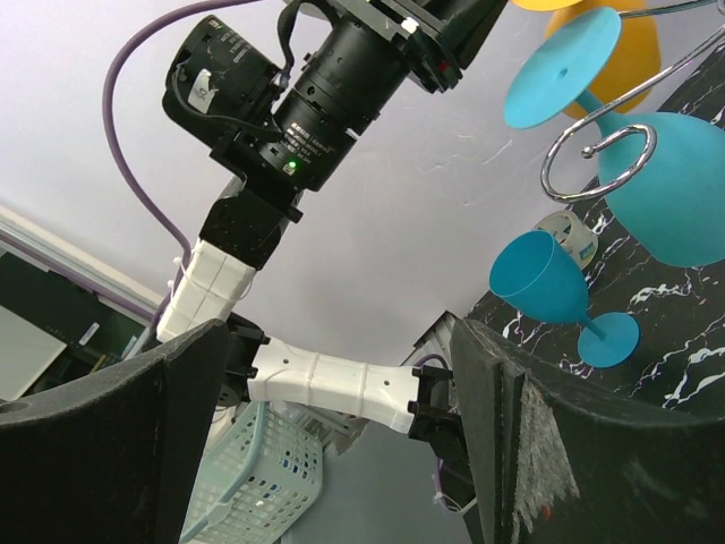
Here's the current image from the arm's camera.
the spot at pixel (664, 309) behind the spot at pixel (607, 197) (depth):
190 mm
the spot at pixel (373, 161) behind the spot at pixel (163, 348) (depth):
598 mm
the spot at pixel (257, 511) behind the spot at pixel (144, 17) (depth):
203 mm
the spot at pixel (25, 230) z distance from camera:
678 mm
